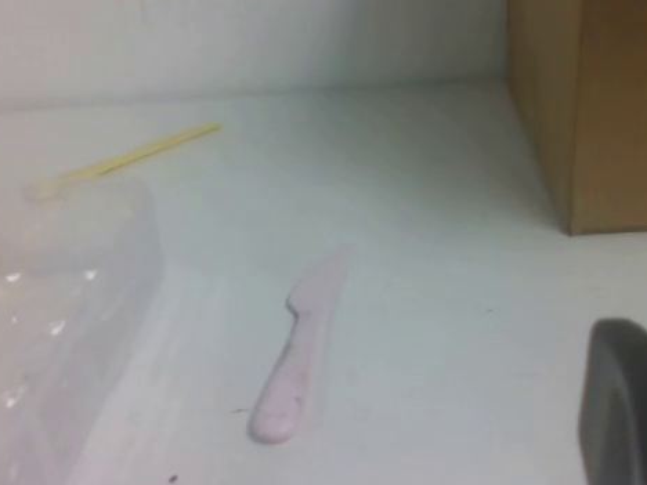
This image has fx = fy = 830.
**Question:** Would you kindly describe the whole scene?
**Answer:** Several objects rest on a pale surface in front of a light-coloured wall. A pink knife-shaped item lies near the middle, with a thin yellow stick and a translucent, shiny item to the left and a brown box to the right. Part of a dark, rounded object, probably the gripper, shows at the lower right edge.

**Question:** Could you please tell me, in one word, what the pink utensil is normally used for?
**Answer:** Cutting

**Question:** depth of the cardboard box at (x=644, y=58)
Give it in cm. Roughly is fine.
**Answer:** About 43 centimetres.

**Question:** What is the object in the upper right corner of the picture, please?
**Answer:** It appears to be a brown cardboard box.

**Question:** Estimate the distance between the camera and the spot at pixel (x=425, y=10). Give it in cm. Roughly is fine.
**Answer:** About 69 centimetres.

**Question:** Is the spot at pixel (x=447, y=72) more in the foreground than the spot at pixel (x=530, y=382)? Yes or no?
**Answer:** No.

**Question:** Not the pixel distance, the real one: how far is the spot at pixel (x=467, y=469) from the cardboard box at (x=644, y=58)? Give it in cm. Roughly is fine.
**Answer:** About 23 centimetres.

